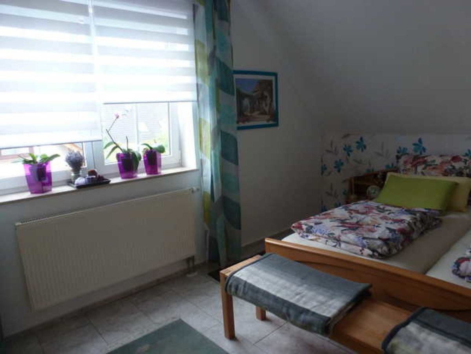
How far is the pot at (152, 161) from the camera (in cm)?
274.8
